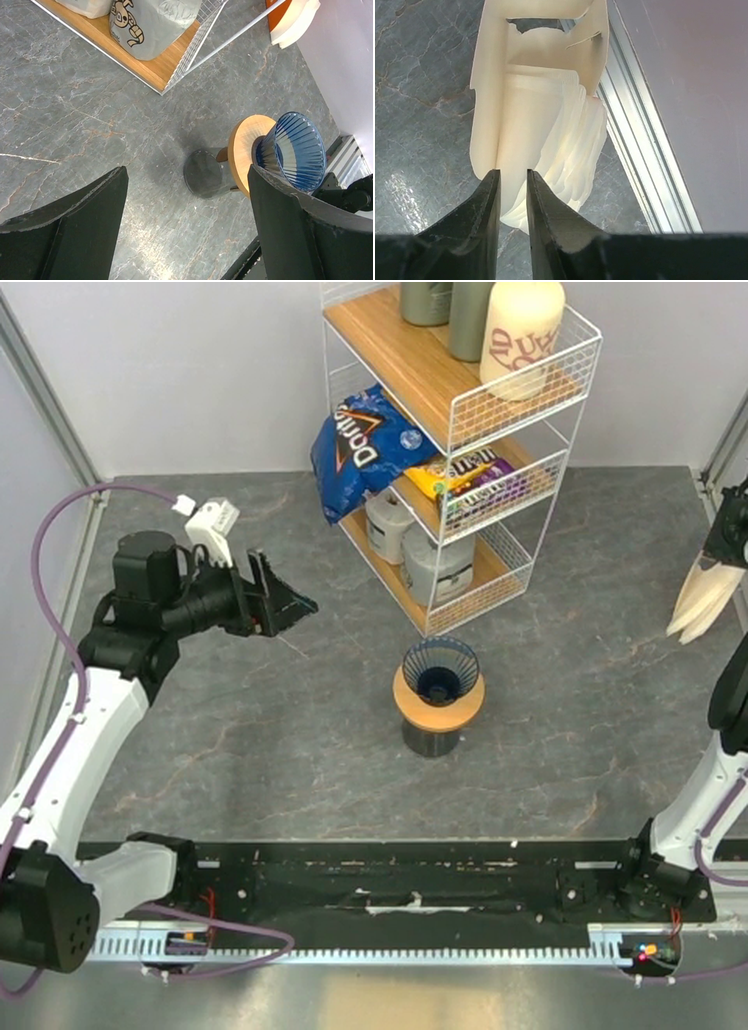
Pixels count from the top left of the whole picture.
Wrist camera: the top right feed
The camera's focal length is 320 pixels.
deeper object, the point at (525, 152) vs the metal rail @ (640, 162): the metal rail @ (640, 162)
the filters @ (552, 129) / the metal rail @ (640, 162) distance: 13.4cm
real distance the point at (511, 211) to the point at (525, 90): 8.3cm
the point at (525, 90) camera depth: 21.8cm
